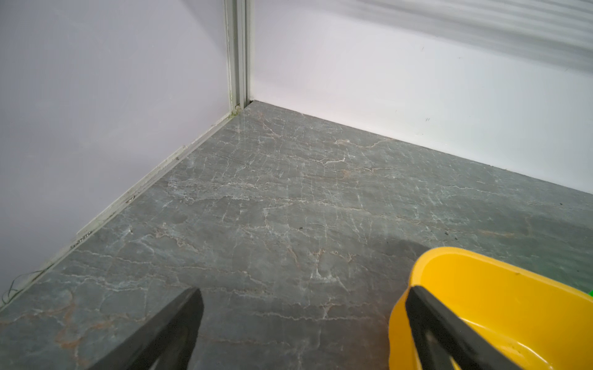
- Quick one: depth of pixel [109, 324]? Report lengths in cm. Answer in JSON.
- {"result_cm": 15}
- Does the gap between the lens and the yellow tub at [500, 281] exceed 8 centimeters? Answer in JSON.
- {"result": true}
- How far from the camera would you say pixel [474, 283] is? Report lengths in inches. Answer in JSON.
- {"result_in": 6}
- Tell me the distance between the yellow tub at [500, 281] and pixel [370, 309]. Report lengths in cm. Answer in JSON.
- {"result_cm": 10}
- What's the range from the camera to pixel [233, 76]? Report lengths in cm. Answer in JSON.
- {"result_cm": 43}
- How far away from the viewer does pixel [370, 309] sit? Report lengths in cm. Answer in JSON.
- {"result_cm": 18}
